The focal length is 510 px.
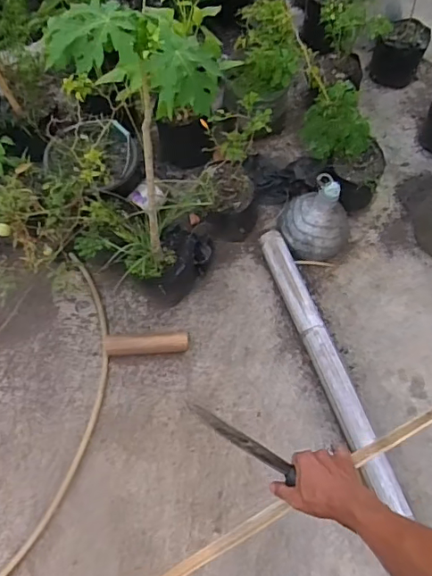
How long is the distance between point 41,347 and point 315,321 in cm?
82.5

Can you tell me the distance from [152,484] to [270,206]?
3.226 ft

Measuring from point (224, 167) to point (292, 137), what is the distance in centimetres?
41.2

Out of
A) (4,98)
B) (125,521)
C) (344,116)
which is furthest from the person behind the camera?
(4,98)

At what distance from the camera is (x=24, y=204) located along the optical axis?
4.872ft

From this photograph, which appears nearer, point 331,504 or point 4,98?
point 331,504

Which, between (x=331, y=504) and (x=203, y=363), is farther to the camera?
(x=203, y=363)

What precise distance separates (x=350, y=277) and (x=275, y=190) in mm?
398

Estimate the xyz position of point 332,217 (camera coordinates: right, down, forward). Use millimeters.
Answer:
(363, -219, 1575)

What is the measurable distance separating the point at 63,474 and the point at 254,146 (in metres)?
1.273

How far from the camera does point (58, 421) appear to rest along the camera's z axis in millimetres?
1462

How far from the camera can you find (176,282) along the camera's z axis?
1.596 metres

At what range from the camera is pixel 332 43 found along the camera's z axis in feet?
5.965

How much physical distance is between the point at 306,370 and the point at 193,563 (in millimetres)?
846

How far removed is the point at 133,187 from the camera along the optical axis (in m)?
1.646

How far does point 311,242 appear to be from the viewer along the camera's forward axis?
1.604 metres

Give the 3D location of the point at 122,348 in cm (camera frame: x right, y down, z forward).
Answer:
(-27.9, 18.2, 153.9)

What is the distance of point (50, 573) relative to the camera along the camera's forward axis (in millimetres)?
1289

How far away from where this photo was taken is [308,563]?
1267mm

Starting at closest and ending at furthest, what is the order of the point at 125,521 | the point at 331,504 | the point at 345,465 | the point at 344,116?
1. the point at 331,504
2. the point at 345,465
3. the point at 125,521
4. the point at 344,116

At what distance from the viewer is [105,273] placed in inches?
65.56

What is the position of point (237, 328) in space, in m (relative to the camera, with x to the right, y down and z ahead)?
(0.069, 0.126, 1.587)

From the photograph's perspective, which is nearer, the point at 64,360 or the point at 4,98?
the point at 64,360
